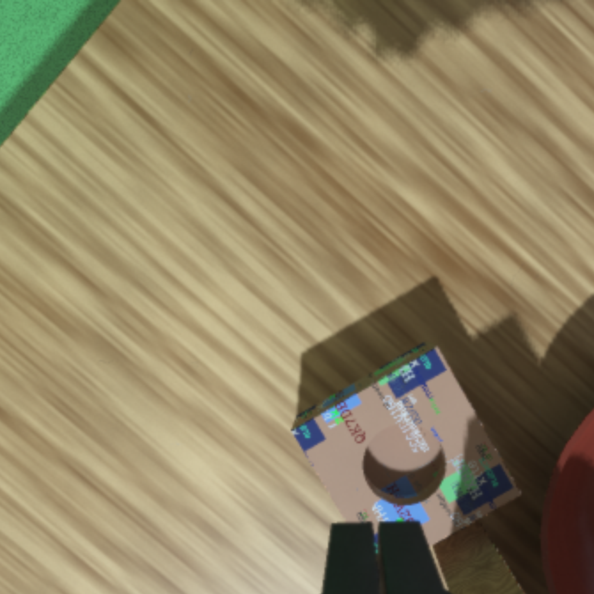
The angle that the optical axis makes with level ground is 85°.
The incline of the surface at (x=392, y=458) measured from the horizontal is 0°.
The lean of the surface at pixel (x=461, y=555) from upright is 0°.
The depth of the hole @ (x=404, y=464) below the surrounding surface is 1.2 centimetres.
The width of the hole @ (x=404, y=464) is 3.6 centimetres.
